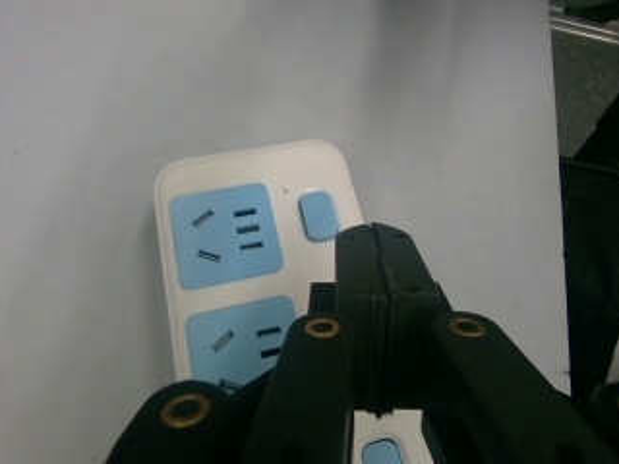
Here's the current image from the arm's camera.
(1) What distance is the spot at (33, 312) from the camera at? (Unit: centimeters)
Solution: Roughly 16.2 centimeters.
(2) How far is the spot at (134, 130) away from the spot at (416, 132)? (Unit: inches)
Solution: 5.1 inches or so.
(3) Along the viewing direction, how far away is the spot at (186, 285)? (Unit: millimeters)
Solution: 138 millimeters, roughly.
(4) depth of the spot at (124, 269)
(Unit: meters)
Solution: 0.169 meters or so.
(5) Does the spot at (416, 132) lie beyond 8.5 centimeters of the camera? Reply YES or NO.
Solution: YES
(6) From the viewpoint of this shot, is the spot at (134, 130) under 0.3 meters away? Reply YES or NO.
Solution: YES
